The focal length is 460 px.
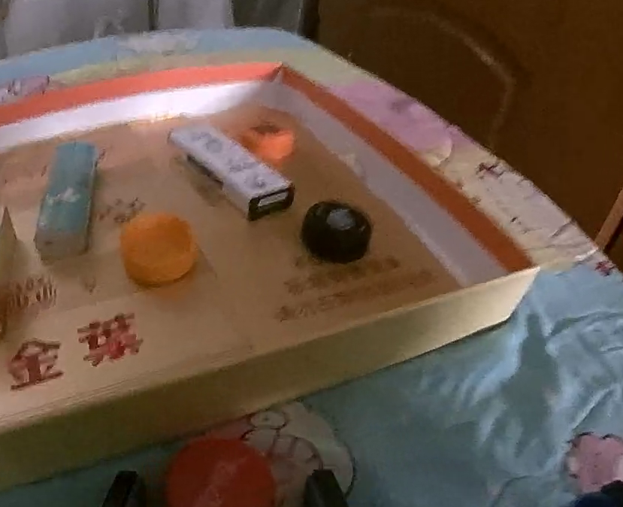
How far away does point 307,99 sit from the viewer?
293 mm

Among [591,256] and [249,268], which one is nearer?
[249,268]

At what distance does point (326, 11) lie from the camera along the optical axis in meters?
1.05

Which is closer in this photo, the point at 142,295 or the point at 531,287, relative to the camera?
the point at 142,295

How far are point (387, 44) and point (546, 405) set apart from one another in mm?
854

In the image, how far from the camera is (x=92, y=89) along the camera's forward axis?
0.838 feet

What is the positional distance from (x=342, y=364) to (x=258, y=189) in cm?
9.7

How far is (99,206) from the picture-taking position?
0.657ft

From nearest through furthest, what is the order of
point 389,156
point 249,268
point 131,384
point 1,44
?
point 131,384, point 249,268, point 389,156, point 1,44

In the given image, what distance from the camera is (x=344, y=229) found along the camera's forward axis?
0.639 feet

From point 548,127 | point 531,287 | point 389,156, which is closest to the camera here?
point 531,287

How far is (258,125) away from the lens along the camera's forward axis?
0.849 ft

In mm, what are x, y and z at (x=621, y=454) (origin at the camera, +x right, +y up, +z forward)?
(134, -71, 147)

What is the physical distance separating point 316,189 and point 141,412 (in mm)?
158

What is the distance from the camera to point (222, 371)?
110 millimetres

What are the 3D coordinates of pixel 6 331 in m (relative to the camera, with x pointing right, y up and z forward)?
(-0.109, -0.024, 0.139)

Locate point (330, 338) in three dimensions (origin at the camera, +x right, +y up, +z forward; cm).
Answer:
(0.5, -2.3, 12.5)

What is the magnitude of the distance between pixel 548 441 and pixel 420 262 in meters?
0.10

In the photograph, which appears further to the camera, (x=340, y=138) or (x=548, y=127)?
(x=548, y=127)

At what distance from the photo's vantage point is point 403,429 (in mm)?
139

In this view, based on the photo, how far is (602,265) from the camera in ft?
0.84

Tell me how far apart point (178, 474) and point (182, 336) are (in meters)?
0.06
